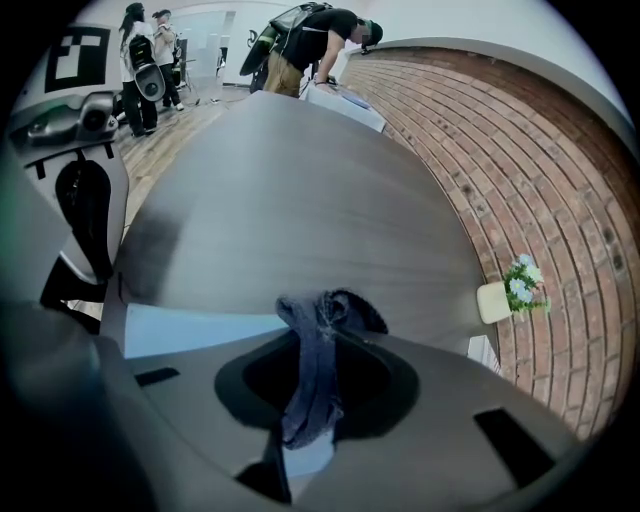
closest between pixel 251,334 and pixel 313,172	pixel 251,334
closest between pixel 250,241 and pixel 359,126	pixel 250,241
closest between pixel 254,226 and pixel 231,254	pixel 231,254
pixel 284,214 depth estimate	17.2 cm
3D distance between pixel 254,226 and pixel 284,214	3.8 cm
line length pixel 250,241 to pixel 359,126	61.5 cm
